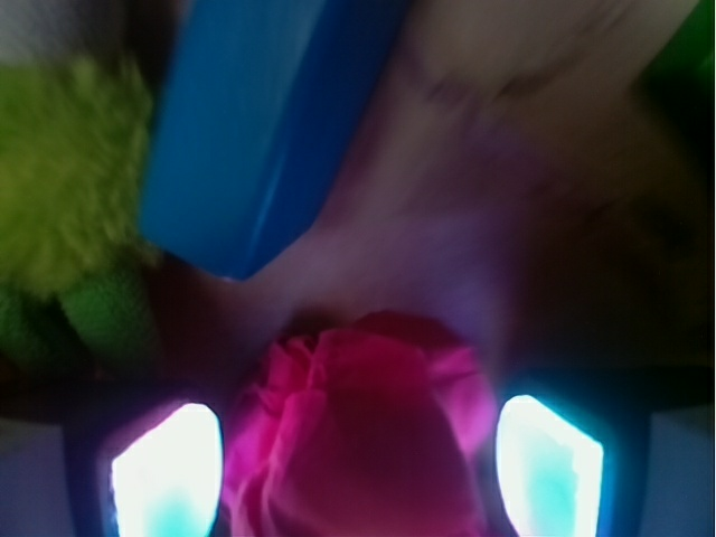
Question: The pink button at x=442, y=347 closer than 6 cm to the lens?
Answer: No pink button visible.

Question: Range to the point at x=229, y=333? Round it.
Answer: 8 cm.

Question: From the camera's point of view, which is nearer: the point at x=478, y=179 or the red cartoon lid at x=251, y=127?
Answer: Not found.

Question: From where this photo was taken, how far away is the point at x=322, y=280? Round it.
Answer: 7 cm.

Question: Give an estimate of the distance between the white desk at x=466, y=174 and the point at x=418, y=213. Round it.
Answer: Not found.

